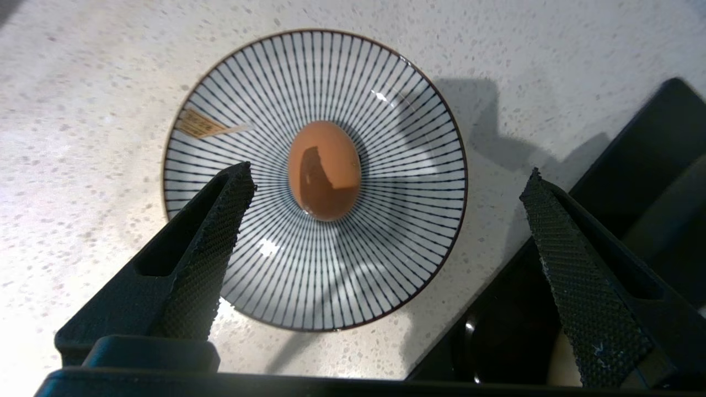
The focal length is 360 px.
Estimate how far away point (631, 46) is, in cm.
25.3
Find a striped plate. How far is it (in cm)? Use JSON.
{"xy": [236, 88], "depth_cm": 21.4}
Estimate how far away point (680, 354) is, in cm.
6.4
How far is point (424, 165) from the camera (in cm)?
24.0
